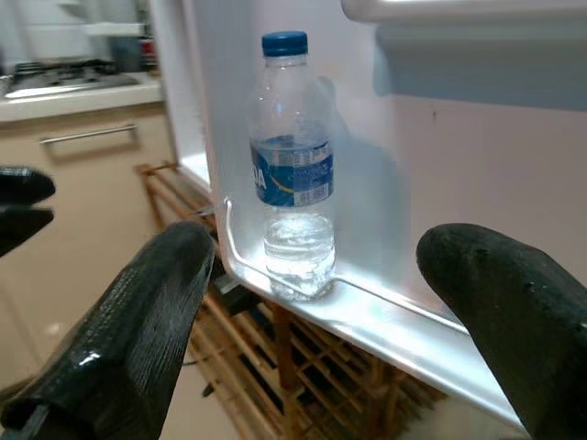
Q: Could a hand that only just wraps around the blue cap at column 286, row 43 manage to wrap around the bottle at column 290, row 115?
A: no
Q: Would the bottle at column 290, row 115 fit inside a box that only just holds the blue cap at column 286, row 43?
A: no
